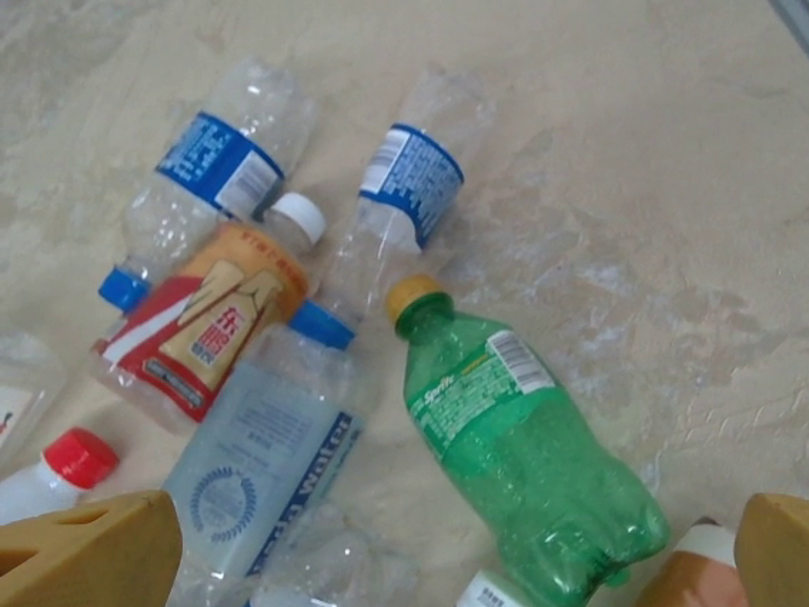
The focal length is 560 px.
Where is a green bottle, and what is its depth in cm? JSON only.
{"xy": [568, 513], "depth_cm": 19.4}
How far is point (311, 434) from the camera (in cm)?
23.4
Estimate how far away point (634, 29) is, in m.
0.343
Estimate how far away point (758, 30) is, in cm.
32.7
